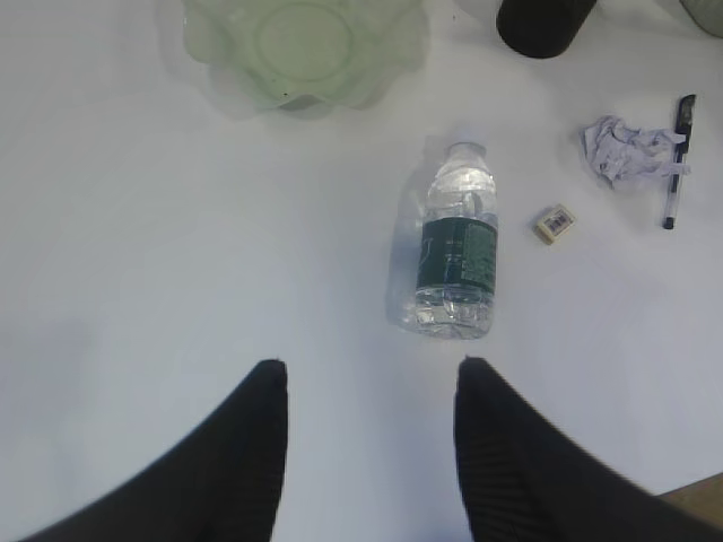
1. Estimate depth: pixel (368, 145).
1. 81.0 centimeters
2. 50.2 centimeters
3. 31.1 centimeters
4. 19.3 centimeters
2
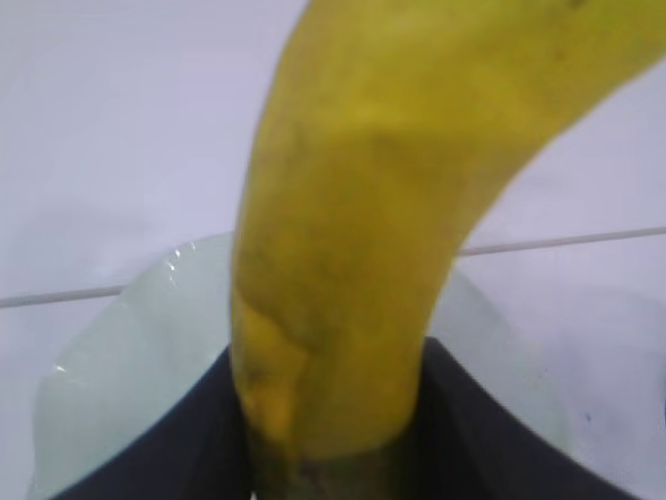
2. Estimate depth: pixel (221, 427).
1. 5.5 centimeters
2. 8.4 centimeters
2
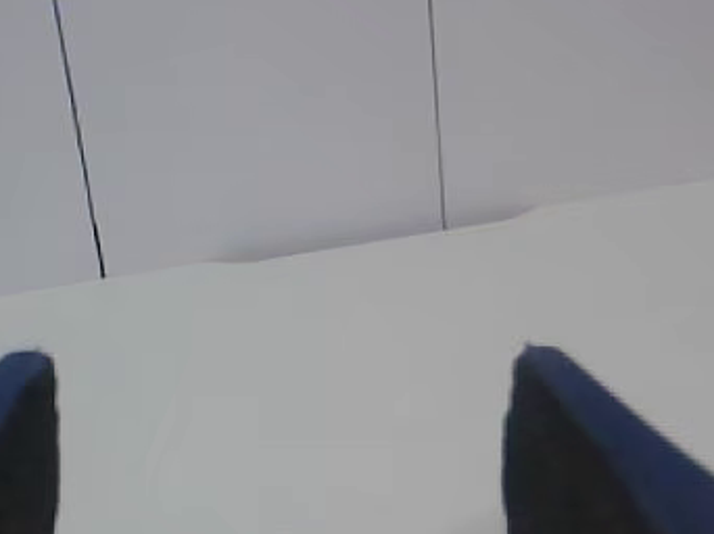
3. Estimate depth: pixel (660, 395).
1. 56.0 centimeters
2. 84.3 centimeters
2
